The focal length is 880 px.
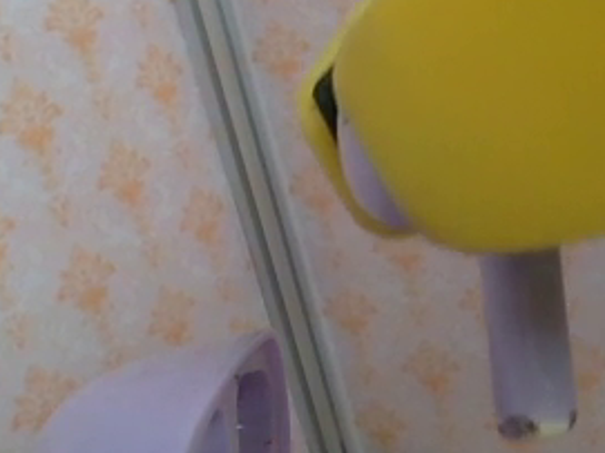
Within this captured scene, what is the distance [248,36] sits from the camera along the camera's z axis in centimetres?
78.4

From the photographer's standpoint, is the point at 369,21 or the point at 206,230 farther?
the point at 206,230

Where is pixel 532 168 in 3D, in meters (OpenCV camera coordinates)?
(0.013, -0.003, 0.049)

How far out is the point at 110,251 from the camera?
68.6 cm

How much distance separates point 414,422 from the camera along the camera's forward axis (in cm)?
83.9

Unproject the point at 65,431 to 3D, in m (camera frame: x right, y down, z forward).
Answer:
(-0.016, 0.014, 0.061)

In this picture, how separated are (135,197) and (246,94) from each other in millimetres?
146

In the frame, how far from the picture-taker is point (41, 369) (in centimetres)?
62.5

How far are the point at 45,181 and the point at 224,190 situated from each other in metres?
0.198

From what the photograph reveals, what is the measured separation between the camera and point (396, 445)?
0.859 meters

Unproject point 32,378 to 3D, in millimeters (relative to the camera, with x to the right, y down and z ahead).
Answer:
(-185, 105, 617)

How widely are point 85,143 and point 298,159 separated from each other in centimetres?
20.1

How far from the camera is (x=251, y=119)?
792 mm

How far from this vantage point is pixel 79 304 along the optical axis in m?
0.656

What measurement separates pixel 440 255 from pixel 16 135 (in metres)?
0.355

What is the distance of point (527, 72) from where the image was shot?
4.8 cm

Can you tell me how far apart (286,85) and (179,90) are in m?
0.092

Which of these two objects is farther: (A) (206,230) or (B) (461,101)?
(A) (206,230)

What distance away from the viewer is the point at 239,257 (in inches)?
32.10

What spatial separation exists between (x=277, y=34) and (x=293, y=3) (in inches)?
1.24
